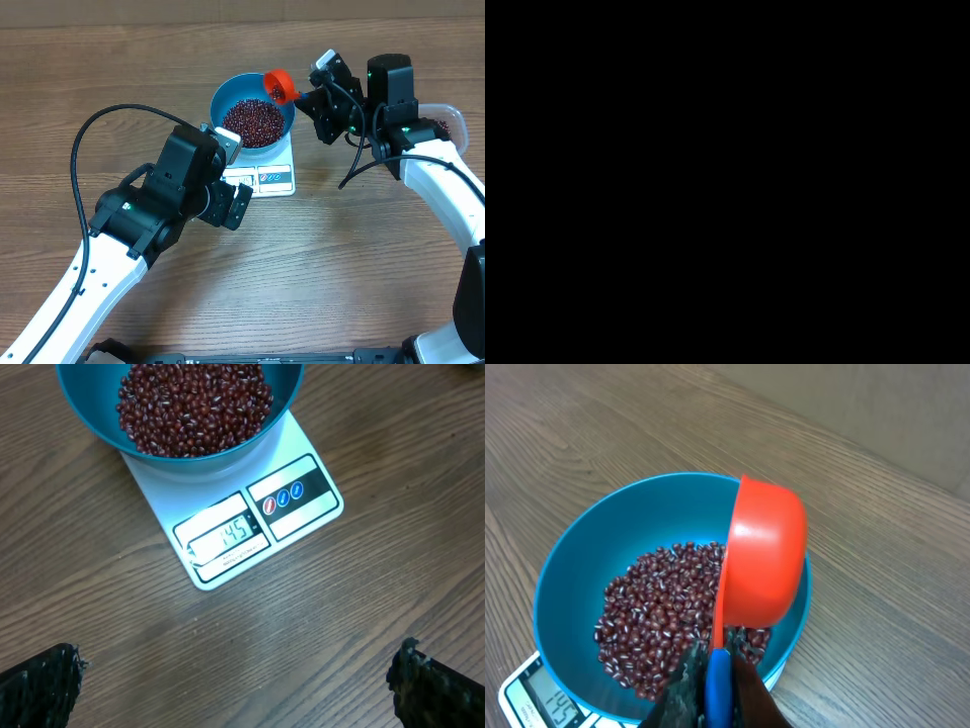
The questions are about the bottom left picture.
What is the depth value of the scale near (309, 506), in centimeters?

Around 29.5 cm.

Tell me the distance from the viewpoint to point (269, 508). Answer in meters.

Estimated at 0.291 m.

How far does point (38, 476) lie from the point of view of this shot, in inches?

It's about 12.1 in away.

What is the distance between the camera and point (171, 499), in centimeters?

Around 28.6 cm.

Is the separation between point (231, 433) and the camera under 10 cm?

Nope.

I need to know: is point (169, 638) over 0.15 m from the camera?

Yep.

